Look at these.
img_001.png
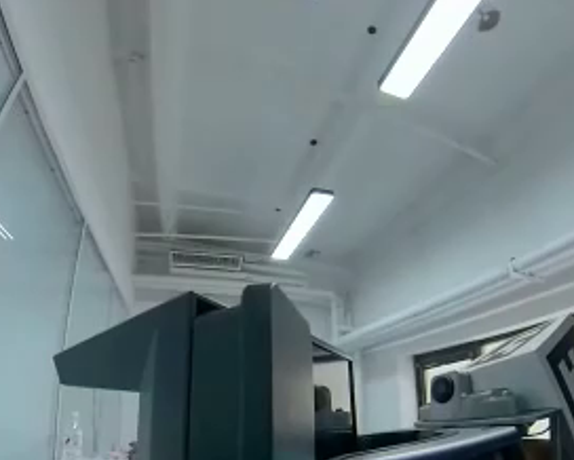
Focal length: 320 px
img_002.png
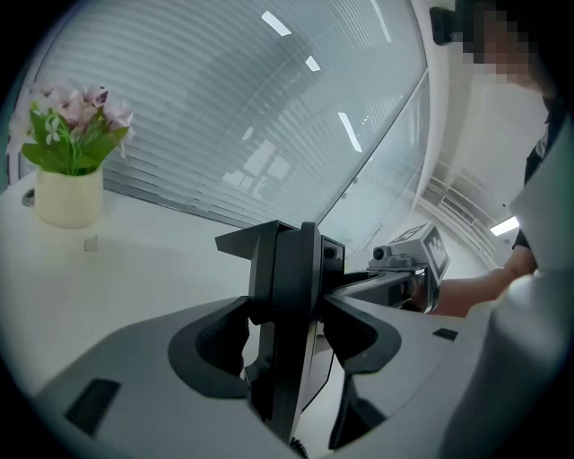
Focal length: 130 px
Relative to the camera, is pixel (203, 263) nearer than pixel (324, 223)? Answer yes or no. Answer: Yes
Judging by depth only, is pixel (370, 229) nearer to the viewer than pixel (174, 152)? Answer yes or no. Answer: No
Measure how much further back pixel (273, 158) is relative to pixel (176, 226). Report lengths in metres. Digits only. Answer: 0.11
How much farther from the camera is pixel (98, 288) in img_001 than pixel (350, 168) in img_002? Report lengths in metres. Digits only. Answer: 1.50
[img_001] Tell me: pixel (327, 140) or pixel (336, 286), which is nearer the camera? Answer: pixel (327, 140)
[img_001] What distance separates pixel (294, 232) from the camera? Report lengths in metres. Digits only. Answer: 2.96
